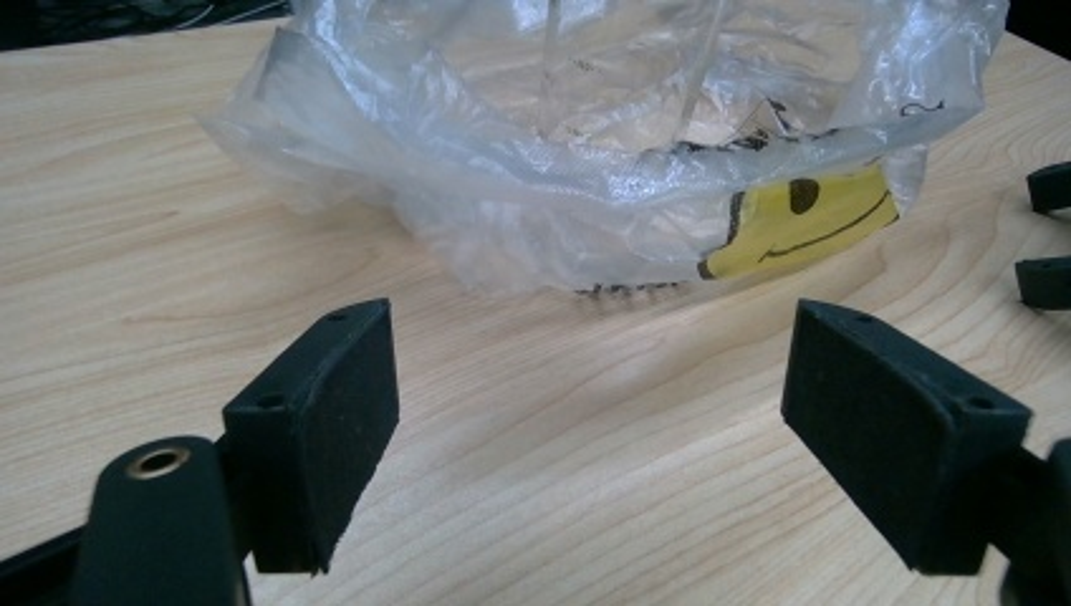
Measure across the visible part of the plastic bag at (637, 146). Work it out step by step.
Real size ≈ 24.1 cm
Edge pixels: (226, 146), (925, 146)
Size in pixels = 925 - 226 = 699 px
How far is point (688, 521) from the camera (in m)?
0.178
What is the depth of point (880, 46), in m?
0.280
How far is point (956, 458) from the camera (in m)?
0.065
